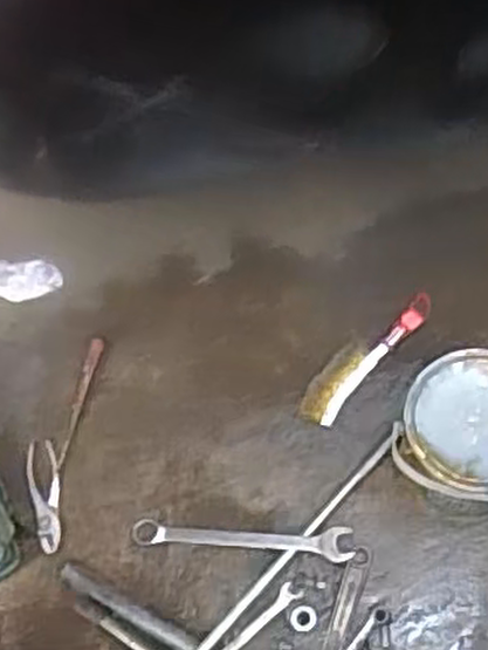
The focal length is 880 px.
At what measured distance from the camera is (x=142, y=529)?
3.648 feet

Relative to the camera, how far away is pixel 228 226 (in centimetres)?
124.4

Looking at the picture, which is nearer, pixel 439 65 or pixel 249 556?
pixel 439 65

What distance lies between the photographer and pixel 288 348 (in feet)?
3.85

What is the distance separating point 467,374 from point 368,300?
0.26 metres

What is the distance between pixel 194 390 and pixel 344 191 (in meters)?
0.35

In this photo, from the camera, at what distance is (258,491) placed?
3.660 ft

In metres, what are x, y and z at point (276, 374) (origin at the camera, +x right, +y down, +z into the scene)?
(0.046, 0.066, 1.162)

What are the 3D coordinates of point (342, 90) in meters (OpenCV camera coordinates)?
(0.109, -0.255, 0.960)

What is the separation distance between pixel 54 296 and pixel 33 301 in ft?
0.10

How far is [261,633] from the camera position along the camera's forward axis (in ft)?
3.38

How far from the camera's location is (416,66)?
898mm

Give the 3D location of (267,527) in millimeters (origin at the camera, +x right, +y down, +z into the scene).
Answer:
(31, 254, 1093)

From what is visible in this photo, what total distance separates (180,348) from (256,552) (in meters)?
0.29

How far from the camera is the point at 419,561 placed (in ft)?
3.49

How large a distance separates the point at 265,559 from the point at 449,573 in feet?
0.76

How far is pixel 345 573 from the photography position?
3.429ft

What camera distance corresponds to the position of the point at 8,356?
1215 millimetres

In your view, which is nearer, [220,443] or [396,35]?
[396,35]

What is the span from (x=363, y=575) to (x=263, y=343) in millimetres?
332
